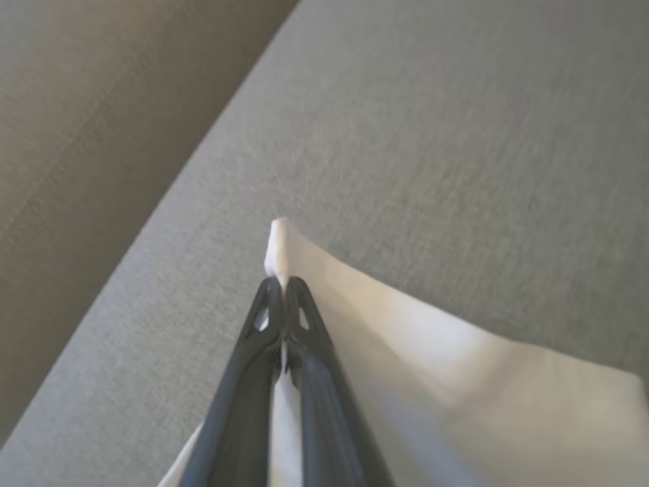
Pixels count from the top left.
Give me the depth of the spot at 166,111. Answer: 9.9 inches.
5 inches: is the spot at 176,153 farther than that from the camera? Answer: Yep.
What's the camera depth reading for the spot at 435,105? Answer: 5.2 inches.
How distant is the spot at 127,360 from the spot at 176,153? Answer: 7.3 inches.
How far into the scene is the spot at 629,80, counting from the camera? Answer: 4.8 inches.
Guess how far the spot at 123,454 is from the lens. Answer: 4.6 inches.
